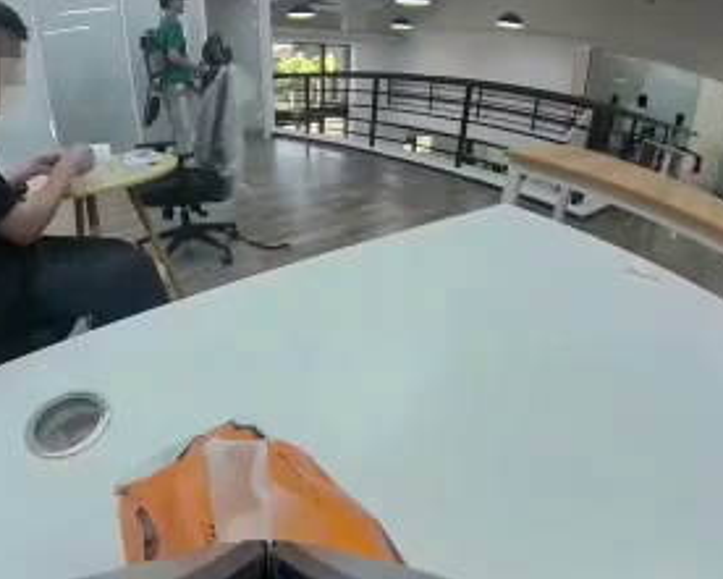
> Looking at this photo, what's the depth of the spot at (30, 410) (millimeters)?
240 mm.
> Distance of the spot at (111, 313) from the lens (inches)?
38.4 in.
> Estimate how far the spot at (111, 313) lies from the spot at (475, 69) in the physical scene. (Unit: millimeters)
6121 mm.
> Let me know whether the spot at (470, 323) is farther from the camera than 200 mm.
Yes.
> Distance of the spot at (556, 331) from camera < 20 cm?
No.
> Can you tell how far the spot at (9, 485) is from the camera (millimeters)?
179 mm.
